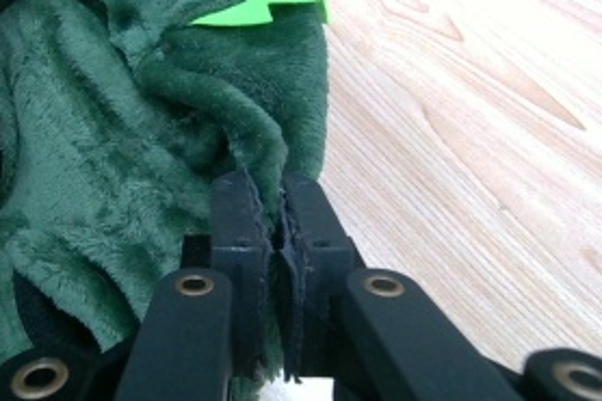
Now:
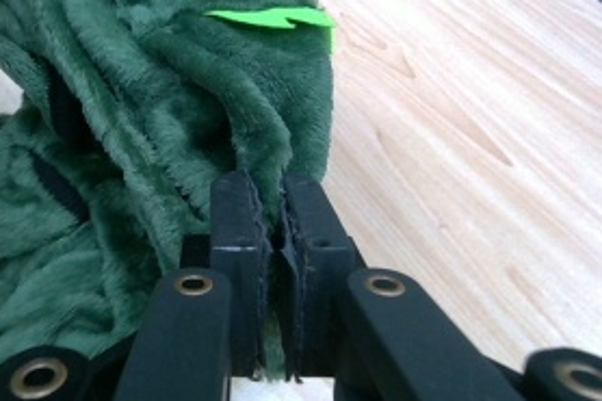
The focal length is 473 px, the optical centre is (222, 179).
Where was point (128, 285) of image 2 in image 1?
hidden
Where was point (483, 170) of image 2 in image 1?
[550, 138]
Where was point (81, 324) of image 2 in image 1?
hidden
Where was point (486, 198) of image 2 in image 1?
[554, 170]
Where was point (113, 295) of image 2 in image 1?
hidden
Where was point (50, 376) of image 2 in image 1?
on the gripper
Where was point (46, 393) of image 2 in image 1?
on the gripper
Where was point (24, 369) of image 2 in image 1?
on the gripper
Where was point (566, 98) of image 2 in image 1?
out of view
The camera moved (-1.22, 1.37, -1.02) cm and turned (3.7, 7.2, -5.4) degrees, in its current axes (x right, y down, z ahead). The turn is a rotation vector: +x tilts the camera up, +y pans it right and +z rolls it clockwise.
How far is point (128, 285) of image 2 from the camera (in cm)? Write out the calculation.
In image 1: hidden, so can't triangulate
Depth ≈ 16.2 cm
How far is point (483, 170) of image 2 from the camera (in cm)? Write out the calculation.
In image 1: (550, 138)
Lens distortion: small
With the camera's turn undone = (550, 138) rotated by (-3.7, -7.2, 5.4) degrees = (469, 197)
Disparity in y = 197 − 170 = 27 px
Pixels from centre = 197 − 179 = 18 px
Depth = (focal length × move down − pixels from centre × move ahead) ÷ disparity = (473 × 1.37 − 18 × (-1.02)) ÷ 27 = (648.01 − (-18.36)) ÷ 27 = 666.37 ÷ 27 = 24.7 cm
